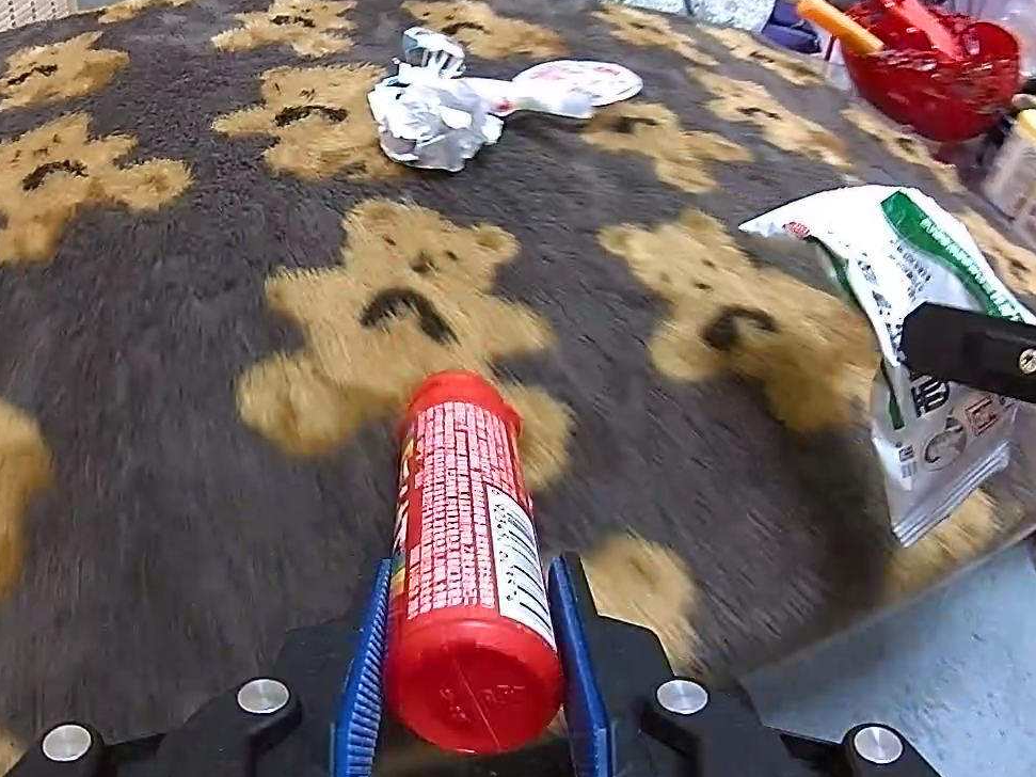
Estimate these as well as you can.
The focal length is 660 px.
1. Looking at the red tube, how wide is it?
1.0 inches
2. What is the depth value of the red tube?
3.6 inches
